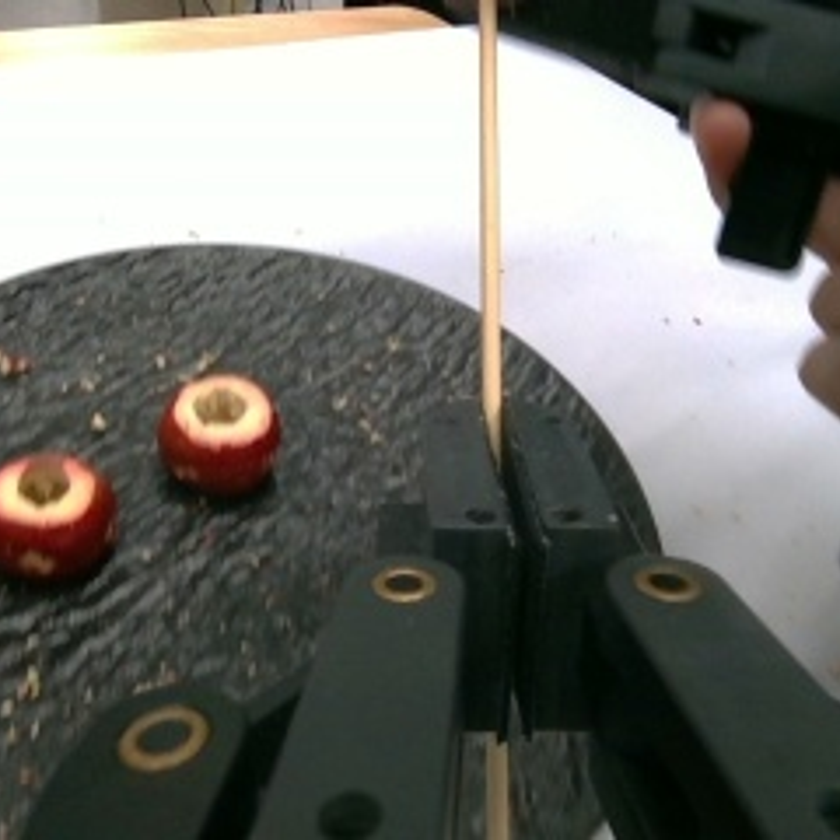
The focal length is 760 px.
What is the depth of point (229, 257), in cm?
25.2
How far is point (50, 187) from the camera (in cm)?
29.8
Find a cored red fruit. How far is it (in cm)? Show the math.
Location: (218, 418)
Edge pixels: (159, 435), (278, 435)
Apparent size = 278 - 159 = 119 px
Real size: about 2.9 cm
Depth = focal length * real size / apparent size = 760 * 2.9 / 119 = 18.5 cm
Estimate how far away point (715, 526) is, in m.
0.238
